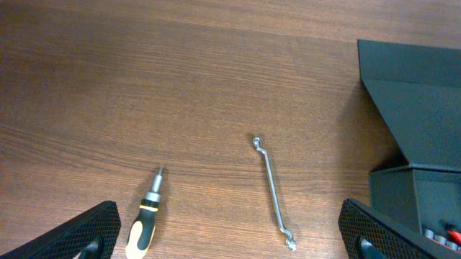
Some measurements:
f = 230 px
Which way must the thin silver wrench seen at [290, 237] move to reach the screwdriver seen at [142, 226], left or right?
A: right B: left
B
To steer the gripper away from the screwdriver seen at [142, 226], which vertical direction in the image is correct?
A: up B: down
A
